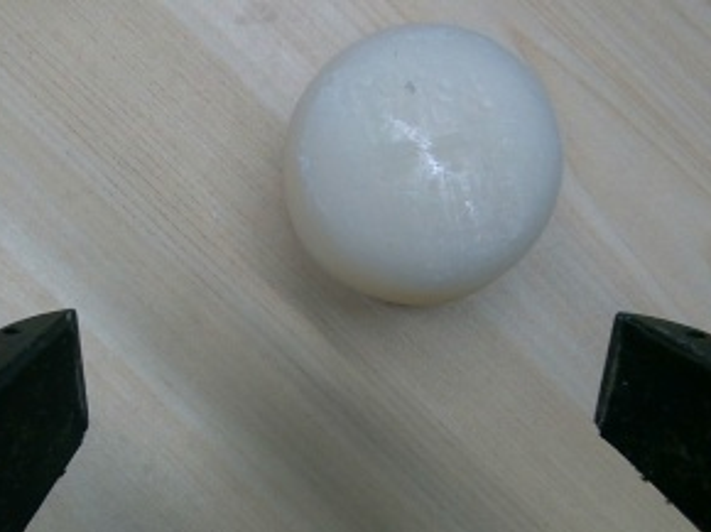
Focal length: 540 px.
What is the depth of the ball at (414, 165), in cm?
12.1
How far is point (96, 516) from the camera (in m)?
0.146
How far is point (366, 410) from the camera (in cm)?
15.1
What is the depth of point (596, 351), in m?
0.156
